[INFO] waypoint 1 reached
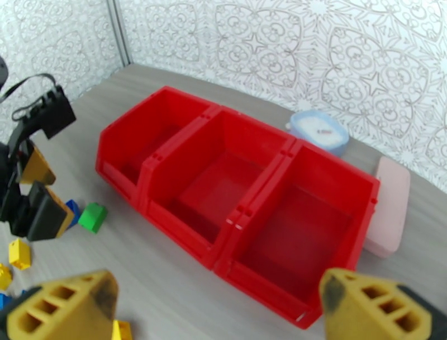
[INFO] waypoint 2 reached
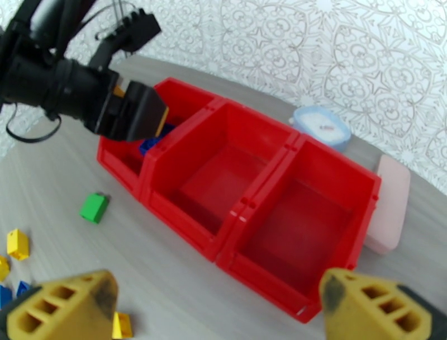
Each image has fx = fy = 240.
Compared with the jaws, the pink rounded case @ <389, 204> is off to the right.
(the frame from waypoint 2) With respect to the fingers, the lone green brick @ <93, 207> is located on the left.
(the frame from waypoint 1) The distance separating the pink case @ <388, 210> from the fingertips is 280mm.
